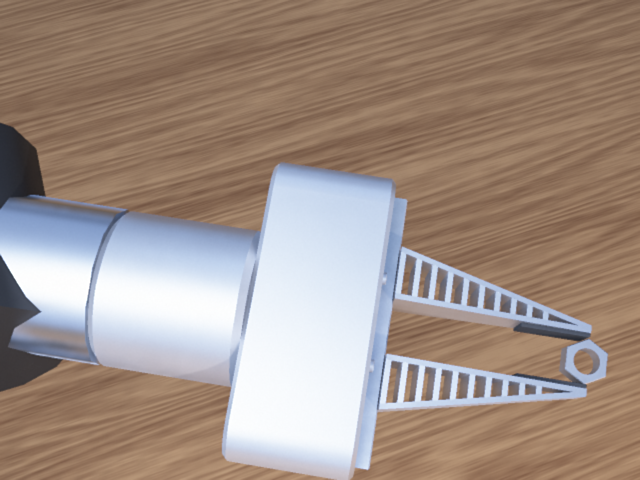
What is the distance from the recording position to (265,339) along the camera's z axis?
291 mm

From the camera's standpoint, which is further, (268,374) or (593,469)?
(593,469)

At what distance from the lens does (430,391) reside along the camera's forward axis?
309 millimetres

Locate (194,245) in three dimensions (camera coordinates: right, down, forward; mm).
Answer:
(-48, 2, 299)

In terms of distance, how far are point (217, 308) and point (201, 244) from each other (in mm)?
27

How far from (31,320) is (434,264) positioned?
157mm

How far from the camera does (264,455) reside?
28.5 cm

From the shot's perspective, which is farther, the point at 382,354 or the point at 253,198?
the point at 253,198

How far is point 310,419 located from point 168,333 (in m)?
0.062

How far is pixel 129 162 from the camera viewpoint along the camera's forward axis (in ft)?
2.422

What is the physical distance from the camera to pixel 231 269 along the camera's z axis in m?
0.293

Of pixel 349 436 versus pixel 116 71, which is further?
pixel 116 71

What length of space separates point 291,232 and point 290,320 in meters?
0.034

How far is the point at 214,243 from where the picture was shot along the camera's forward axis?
0.986ft

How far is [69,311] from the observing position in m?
0.293

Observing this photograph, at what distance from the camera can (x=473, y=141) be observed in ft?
2.463

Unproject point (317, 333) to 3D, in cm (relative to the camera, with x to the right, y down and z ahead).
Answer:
(-0.1, 3.5, 29.1)
